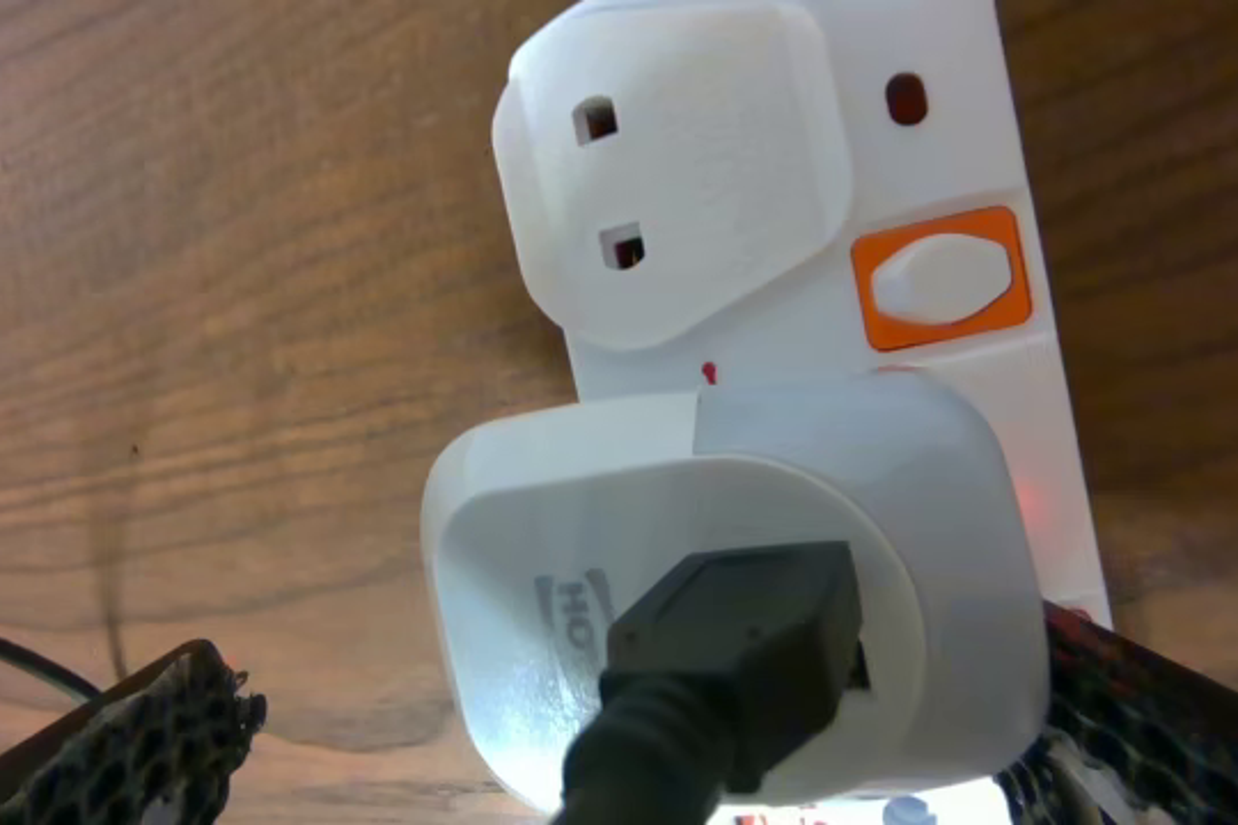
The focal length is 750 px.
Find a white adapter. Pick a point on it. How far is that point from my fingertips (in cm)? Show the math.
Where the fingertips would meet: pixel (576, 682), depth ≈ 9.5 cm
White adapter: pixel (759, 152), depth ≈ 9.5 cm
Ahead = object depth − fingertip depth = 9.5 − 9.5 = 0.0 cm
Right of the fingertips ≈ 2.4 cm
Down from the fingertips ≈ -6.8 cm
Total distance = √(ahead² + right² + down²) = √(0.0² + 2.4² + (-6.8)²) = 7.2 cm
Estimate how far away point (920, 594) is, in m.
0.068
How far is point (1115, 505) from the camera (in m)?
0.110
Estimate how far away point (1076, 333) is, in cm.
10.9
